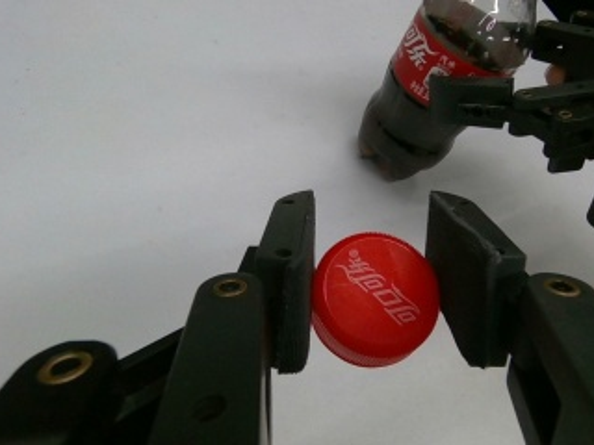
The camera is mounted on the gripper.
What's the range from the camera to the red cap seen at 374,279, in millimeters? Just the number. 90
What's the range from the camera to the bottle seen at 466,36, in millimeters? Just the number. 195
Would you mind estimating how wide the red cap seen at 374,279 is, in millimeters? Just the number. 28
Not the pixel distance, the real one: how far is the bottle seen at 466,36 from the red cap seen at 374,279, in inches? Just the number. 6.2
